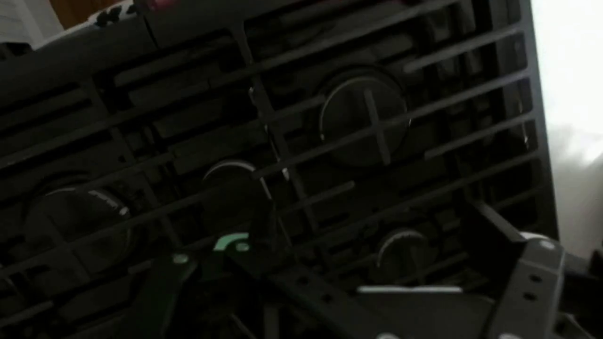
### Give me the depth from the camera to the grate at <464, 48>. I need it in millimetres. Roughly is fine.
363 millimetres, roughly.

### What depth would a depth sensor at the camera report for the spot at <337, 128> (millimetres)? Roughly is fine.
About 385 millimetres.

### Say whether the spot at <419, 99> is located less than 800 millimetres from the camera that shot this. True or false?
True.

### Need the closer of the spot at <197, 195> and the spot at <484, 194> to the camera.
The nearer one is the spot at <197, 195>.

